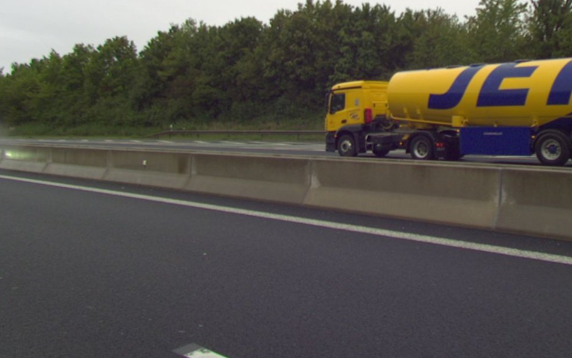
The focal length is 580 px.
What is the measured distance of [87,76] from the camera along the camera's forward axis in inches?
3066

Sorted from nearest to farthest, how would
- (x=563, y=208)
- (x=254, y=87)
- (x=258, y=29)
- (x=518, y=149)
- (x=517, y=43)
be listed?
(x=563, y=208) → (x=518, y=149) → (x=517, y=43) → (x=254, y=87) → (x=258, y=29)

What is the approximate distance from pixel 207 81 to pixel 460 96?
45.4m

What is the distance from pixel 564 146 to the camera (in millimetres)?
16598

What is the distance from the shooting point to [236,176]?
37.8 feet

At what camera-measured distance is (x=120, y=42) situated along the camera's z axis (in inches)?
2988

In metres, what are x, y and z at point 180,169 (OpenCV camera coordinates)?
(-2.22, -0.22, 12.78)

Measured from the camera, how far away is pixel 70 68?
82166mm

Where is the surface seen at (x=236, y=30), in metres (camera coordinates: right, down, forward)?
(-5.19, -15.23, 61.45)

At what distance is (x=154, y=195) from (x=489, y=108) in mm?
11476

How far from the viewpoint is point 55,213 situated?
10.4 meters

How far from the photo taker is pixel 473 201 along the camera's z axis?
7.78 meters

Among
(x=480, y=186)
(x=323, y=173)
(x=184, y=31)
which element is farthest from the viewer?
(x=184, y=31)

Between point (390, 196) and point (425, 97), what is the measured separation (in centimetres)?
1444

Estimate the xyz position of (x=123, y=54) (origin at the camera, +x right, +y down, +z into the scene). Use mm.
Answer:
(-20594, -15584, 75949)

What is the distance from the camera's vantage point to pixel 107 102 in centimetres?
7278

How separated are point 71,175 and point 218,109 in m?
45.2

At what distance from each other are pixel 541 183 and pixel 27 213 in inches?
320

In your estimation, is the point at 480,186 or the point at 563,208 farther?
the point at 480,186

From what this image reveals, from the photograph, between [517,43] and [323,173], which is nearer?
[323,173]

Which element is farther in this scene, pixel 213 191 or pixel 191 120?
pixel 191 120

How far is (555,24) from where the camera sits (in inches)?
1690

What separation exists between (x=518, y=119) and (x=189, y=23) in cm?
5628
